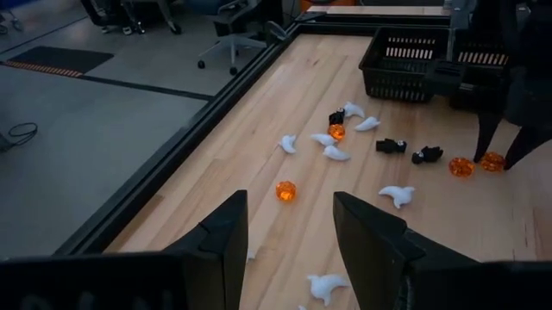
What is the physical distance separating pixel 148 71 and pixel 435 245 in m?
3.02

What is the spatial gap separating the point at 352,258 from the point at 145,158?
185.4 centimetres

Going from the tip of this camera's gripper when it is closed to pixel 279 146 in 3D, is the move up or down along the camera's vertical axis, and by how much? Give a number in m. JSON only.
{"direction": "up", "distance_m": 0.033}

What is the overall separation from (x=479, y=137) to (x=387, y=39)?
276mm

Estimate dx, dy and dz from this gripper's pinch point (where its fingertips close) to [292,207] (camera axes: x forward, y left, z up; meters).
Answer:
(0.192, -0.006, -0.034)

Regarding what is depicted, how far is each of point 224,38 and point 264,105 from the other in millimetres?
2519

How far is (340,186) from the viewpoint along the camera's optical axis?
0.31 meters

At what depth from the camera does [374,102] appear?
0.42m

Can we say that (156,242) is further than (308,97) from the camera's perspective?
No

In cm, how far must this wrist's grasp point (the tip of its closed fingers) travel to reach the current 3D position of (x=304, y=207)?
19.4

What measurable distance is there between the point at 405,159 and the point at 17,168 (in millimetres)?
2428

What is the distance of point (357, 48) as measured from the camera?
1.804ft

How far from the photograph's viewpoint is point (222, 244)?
6.4 cm

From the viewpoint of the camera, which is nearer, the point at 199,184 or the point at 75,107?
the point at 199,184

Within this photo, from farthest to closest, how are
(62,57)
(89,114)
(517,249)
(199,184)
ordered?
(62,57)
(89,114)
(199,184)
(517,249)

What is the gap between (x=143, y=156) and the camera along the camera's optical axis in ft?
5.75

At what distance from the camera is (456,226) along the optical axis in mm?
261

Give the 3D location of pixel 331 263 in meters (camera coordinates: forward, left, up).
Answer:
(0.253, -0.049, -0.096)

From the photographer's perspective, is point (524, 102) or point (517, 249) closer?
point (524, 102)

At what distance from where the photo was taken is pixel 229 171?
352 millimetres

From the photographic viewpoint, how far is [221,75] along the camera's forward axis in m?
2.41

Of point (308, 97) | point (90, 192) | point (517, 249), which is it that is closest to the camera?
point (517, 249)

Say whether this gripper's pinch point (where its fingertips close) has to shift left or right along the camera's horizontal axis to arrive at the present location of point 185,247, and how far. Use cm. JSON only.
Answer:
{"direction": "left", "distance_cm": 3.1}

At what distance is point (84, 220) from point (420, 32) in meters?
1.69

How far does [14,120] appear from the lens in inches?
90.55

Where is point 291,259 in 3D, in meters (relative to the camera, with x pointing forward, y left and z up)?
(0.260, -0.013, -0.095)

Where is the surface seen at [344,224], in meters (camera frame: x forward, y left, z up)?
(0.096, -0.023, -0.023)
